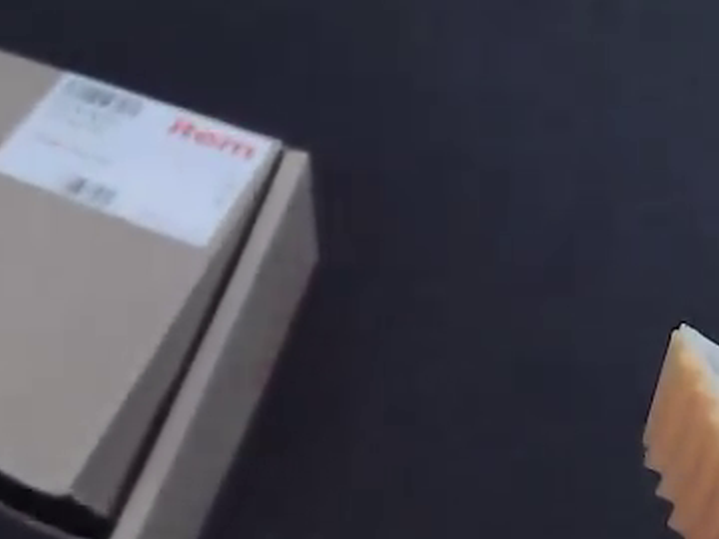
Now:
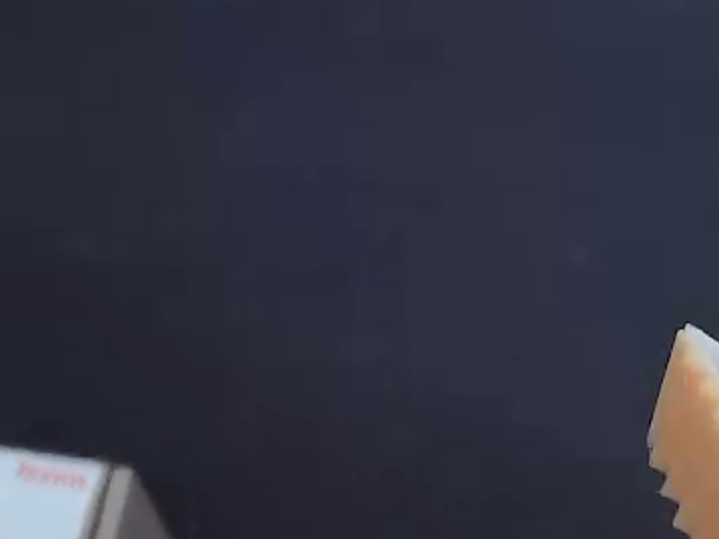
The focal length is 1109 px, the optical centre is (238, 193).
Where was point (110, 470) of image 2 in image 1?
[283, 149]
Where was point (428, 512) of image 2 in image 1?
[588, 259]
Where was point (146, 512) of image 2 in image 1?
[306, 200]
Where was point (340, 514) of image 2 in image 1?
[497, 237]
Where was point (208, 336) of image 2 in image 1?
[388, 6]
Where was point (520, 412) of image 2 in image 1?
[698, 177]
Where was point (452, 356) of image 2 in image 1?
[641, 95]
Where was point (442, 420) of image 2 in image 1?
[620, 162]
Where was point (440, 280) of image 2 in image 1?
[640, 11]
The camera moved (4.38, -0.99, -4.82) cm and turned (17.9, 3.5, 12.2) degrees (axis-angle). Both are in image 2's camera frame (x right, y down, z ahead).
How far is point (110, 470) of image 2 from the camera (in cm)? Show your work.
In image 1: (283, 149)
Lens distortion: too large to triangulate
Depth ≈ 35.8 cm
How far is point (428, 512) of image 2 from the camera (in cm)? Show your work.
In image 1: (588, 259)
Lens distortion: too large to triangulate
Depth ≈ 41.8 cm
